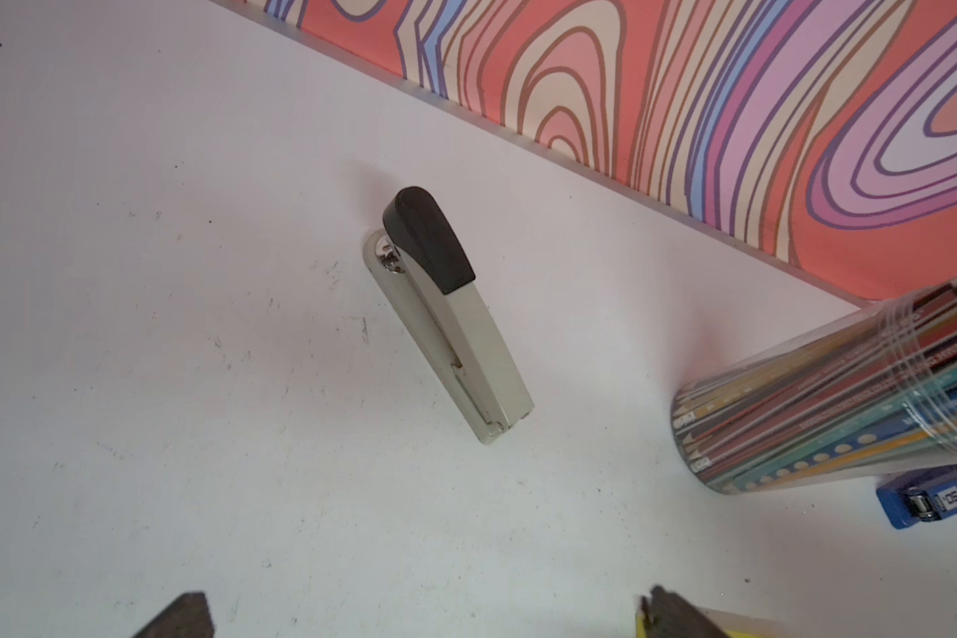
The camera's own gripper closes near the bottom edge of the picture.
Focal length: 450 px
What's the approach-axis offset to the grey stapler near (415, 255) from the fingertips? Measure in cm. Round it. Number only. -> 20
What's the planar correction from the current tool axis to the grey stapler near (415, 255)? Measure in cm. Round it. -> left by 1, up by 2
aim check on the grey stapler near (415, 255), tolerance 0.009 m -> no
